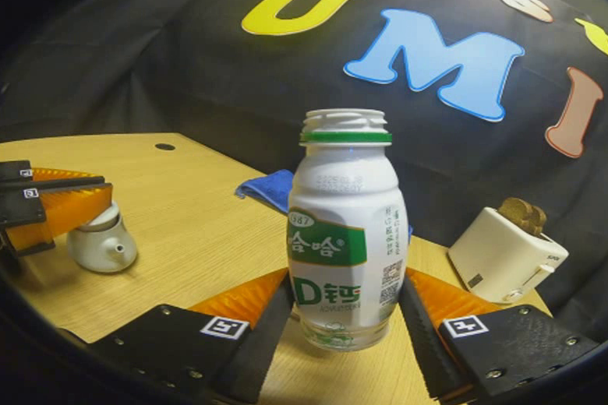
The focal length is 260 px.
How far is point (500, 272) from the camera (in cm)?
33.1
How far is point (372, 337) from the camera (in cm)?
12.8
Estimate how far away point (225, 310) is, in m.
0.094
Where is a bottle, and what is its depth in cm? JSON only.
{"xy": [347, 216], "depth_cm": 10.1}
